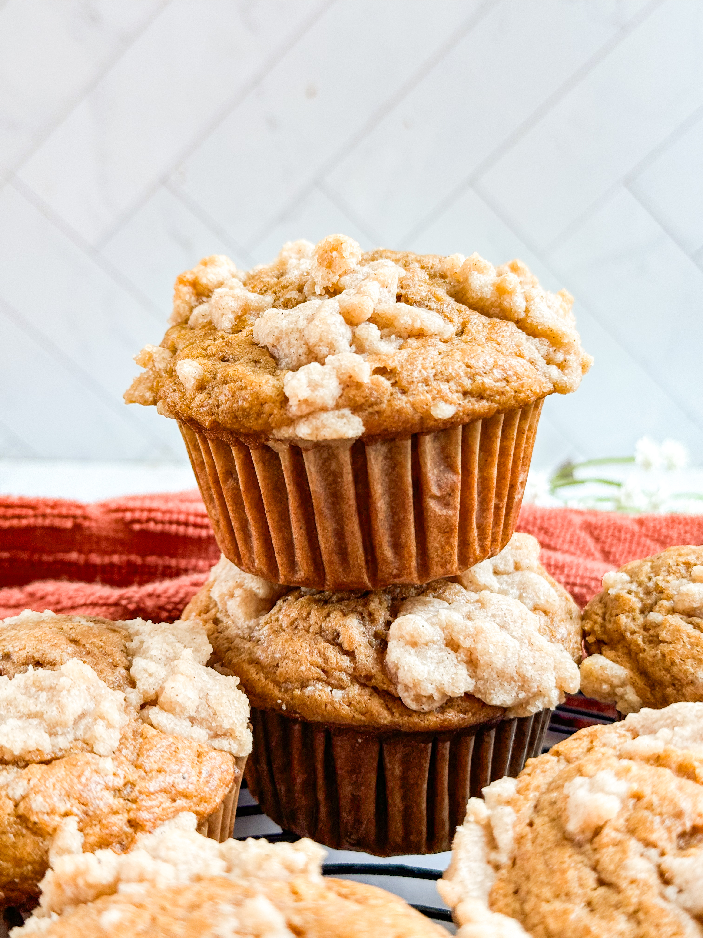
Can you tell if the muffin @ 361,407 is more than 28 centimetres away from the camera? Reply YES or NO.

NO

Can you tell if the spot at pixel 459,483 is more than 10 centimetres away from the camera? Reply YES or NO.

YES

Can you tell if the paper muffin liner @ 367,502 is more than 30 centimetres away from the camera? Reply YES or NO.

NO

